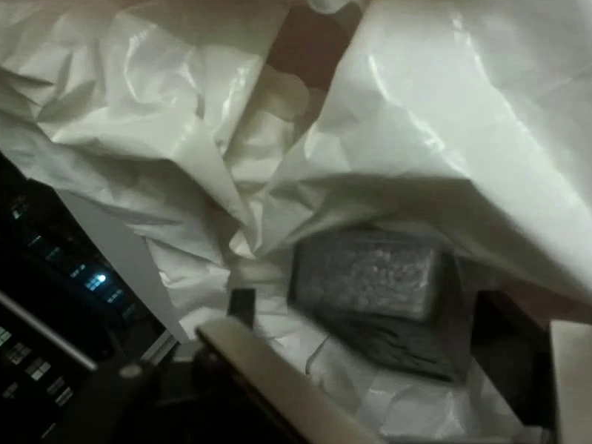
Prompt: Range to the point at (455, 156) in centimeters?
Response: 14.3

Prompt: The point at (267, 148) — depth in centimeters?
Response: 20.7

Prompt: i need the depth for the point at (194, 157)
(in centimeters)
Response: 17.7

